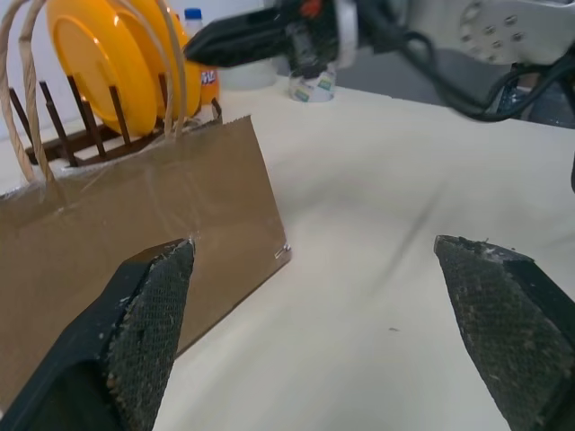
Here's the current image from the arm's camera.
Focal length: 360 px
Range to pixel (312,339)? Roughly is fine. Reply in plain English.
I'd estimate 24 cm.
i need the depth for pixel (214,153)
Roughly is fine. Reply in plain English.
I'd estimate 24 cm.
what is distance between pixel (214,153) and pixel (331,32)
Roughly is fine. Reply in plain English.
About 11 cm.
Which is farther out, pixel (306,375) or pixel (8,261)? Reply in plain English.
The farther one is pixel (306,375).
